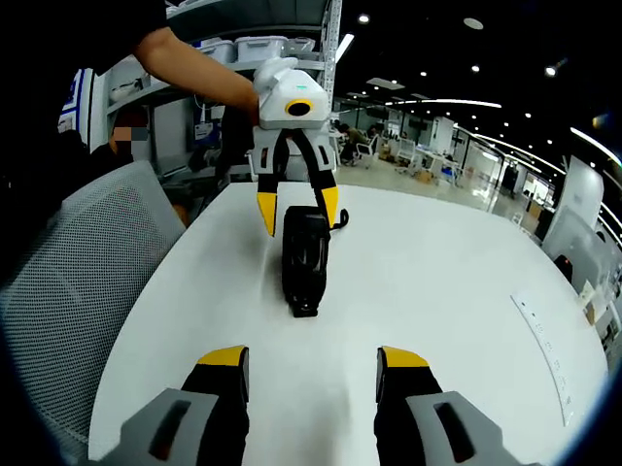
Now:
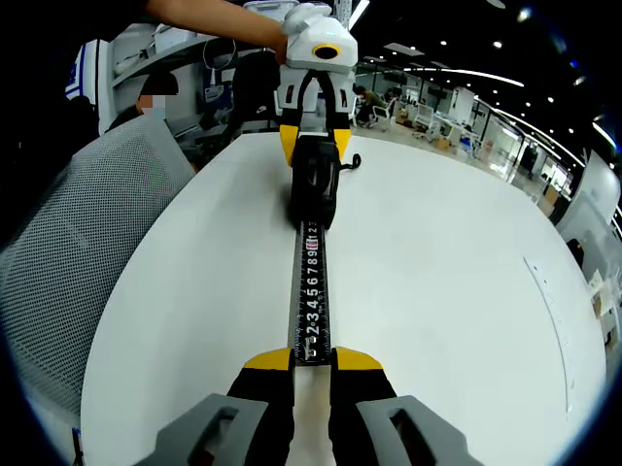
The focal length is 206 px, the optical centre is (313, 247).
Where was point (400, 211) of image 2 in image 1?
[388, 268]
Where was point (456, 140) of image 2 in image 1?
[438, 171]
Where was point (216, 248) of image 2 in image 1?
[210, 316]
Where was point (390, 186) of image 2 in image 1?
[377, 241]
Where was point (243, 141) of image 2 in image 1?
[230, 192]
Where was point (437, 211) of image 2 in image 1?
[424, 262]
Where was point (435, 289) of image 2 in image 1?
[424, 346]
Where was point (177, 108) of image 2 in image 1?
[166, 144]
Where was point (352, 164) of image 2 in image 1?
[340, 222]
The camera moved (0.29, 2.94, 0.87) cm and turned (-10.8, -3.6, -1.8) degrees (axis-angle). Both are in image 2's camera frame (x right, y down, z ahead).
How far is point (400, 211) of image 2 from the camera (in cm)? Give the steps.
In image 1: (388, 268)
Lens distortion: too large to triangulate
Depth by eye: about 24.8 cm
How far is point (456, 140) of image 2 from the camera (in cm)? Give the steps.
In image 1: (438, 171)
Lens distortion: too large to triangulate
Depth by eye: about 308.5 cm
